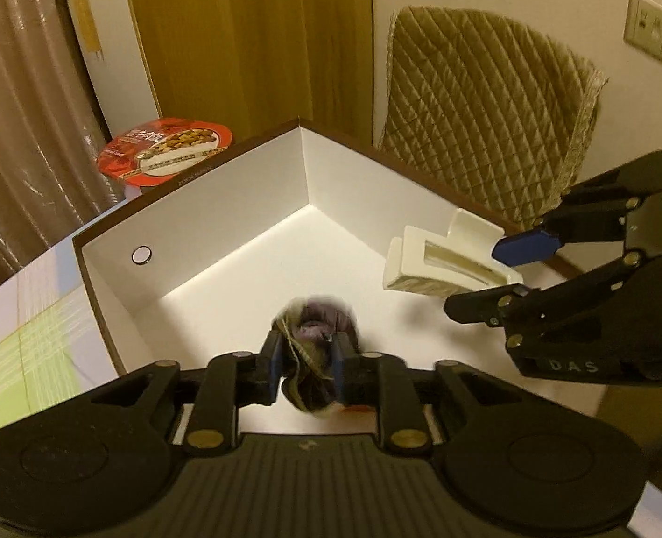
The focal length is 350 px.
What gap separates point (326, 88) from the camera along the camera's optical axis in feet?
2.08

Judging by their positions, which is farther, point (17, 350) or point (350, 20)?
point (350, 20)

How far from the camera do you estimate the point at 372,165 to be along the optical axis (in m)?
0.28

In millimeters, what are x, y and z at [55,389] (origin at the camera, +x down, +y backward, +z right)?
(123, -248, -267)

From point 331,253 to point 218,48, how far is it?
0.37 meters

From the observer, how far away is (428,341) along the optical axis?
283mm

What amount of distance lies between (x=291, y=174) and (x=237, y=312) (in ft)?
0.49

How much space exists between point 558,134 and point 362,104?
453 millimetres

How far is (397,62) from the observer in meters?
0.57

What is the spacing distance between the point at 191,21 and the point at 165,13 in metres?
0.04

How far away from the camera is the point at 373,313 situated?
30.3 centimetres

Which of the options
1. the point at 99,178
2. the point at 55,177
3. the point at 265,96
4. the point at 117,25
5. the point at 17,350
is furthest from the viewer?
the point at 99,178

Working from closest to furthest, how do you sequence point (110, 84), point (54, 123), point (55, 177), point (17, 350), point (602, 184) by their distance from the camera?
point (602, 184), point (17, 350), point (110, 84), point (54, 123), point (55, 177)

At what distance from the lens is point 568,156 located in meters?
0.42

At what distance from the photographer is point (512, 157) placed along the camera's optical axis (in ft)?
1.68

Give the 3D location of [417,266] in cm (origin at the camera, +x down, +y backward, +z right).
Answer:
(-0.1, -16.9, 4.3)

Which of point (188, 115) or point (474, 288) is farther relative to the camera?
point (188, 115)

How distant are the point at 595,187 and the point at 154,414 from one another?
20.8 cm

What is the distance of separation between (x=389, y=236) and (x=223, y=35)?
0.40m

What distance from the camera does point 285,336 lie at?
136mm

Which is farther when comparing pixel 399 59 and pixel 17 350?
pixel 399 59

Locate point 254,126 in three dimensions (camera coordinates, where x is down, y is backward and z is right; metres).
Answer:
(-0.251, -0.567, -0.133)

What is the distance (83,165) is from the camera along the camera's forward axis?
0.99 meters
